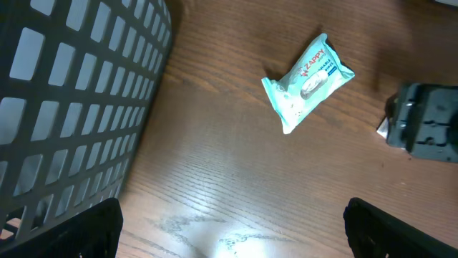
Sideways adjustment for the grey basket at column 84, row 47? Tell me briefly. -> 100 millimeters left, roughly.
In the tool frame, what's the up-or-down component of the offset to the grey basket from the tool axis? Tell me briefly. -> Target offset 53 millimeters up.
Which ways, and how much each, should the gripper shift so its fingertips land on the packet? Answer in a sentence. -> 112 millimeters right, 4 millimeters up and 228 millimeters forward to get there.
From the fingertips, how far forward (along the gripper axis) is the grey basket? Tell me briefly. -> 95 millimeters along the approach axis.
